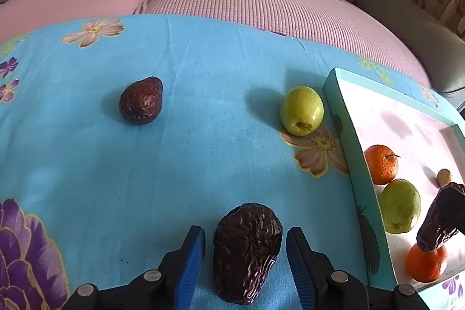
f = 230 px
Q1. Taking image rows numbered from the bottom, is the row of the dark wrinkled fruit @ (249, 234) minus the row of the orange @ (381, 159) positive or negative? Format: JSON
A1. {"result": "negative"}

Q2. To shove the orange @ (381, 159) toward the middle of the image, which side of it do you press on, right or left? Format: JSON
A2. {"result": "right"}

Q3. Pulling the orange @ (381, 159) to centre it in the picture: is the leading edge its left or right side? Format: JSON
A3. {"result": "left"}

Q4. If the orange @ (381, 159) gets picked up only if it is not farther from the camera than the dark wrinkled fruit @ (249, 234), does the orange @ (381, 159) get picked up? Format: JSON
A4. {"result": "no"}

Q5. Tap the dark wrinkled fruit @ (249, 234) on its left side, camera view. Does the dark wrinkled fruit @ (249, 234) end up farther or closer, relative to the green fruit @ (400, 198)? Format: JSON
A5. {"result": "closer"}

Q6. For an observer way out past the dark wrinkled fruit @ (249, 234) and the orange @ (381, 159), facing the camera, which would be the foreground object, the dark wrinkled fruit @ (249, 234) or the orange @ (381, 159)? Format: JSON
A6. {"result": "the orange"}

